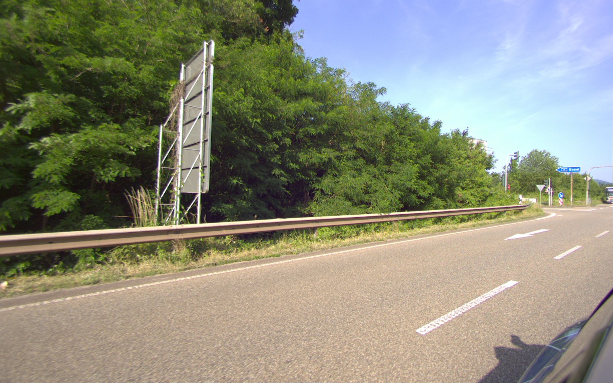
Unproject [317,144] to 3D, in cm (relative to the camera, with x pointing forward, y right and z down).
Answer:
(1864, 88, -248)

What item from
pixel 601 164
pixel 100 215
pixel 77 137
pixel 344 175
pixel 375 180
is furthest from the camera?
pixel 601 164

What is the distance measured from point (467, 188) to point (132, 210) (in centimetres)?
2530

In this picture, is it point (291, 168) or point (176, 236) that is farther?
point (291, 168)

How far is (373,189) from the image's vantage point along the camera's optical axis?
1628cm

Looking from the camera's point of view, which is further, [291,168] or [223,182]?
[291,168]

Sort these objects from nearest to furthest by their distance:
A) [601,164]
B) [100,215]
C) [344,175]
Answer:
1. [100,215]
2. [344,175]
3. [601,164]

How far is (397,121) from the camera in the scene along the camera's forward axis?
16.5m

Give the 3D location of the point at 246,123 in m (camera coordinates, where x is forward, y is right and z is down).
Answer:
(11.83, -2.07, -2.29)

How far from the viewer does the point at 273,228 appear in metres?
8.00

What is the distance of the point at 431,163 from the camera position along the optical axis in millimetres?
17069

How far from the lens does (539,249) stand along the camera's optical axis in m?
8.19

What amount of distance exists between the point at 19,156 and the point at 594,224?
73.9 ft

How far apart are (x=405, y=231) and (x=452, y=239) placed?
5.33ft

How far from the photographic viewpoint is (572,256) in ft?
24.0

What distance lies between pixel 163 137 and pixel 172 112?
5.06 feet

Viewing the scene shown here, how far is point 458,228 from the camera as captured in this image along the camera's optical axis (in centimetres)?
1287

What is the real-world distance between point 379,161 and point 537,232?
751 cm

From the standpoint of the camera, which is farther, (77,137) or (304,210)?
(304,210)

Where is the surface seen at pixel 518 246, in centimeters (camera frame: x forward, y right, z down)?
(852, 581, 153)

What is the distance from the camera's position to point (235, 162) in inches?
477

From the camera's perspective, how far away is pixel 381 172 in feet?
55.1

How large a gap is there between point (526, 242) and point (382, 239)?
13.7 ft
